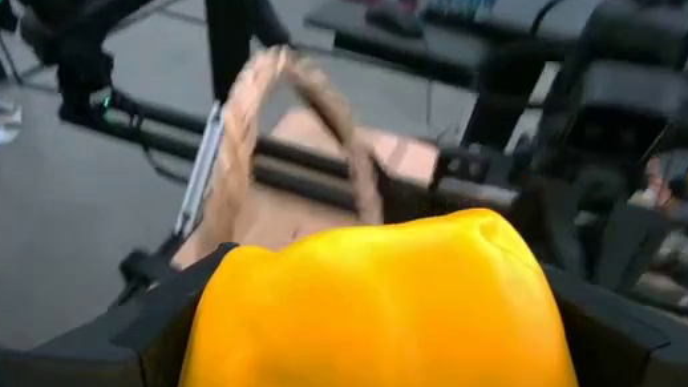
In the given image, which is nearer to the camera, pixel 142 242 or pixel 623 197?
pixel 623 197

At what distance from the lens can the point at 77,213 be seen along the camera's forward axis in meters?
1.463

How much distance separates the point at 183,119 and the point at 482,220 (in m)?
0.573

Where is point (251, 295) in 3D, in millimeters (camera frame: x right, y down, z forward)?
(-16, 17, 72)

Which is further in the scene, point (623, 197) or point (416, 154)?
point (416, 154)

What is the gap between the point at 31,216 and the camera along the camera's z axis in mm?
1428

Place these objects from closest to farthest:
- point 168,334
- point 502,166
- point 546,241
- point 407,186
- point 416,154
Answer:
point 168,334
point 546,241
point 502,166
point 407,186
point 416,154

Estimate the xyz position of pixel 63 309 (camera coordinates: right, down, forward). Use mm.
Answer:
(-814, 335, 1207)

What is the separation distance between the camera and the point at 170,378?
0.067m

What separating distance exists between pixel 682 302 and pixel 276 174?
479 mm

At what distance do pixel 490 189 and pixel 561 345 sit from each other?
0.226m

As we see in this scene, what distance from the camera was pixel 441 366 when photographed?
67 mm

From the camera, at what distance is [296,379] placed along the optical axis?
0.066 metres

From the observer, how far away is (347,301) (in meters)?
0.069

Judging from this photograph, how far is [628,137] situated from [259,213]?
380mm

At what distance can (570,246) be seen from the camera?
0.233 m

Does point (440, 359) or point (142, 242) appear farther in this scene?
point (142, 242)

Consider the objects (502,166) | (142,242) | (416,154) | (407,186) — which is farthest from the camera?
(142,242)

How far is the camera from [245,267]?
0.078 meters

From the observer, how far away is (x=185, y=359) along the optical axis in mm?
71

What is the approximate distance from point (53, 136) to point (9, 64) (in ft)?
1.831

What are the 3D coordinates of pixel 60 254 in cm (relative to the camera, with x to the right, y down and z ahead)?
(-91.0, 19.6, 133.5)

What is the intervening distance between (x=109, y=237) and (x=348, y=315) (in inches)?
61.35
